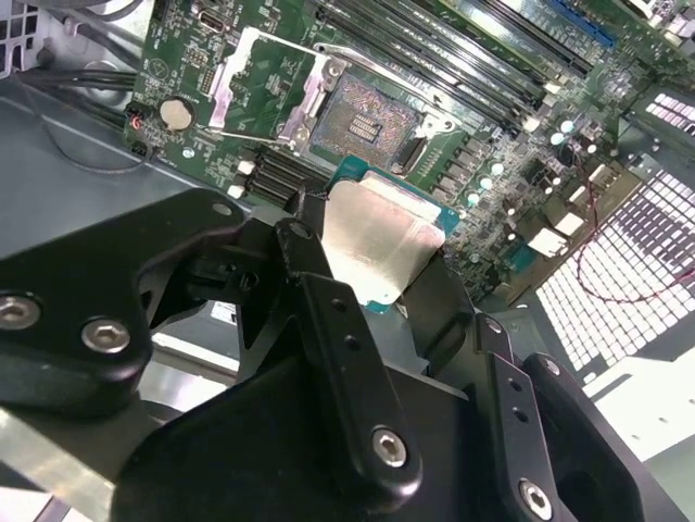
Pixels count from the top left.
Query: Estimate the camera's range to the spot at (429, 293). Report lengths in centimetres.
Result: 14.4
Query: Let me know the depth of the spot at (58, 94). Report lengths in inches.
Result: 11.5
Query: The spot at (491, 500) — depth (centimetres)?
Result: 6.6
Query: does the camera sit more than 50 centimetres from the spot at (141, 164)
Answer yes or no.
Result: No.
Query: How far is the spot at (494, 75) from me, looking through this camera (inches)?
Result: 10.3
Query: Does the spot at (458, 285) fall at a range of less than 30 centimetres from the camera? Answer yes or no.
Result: Yes.
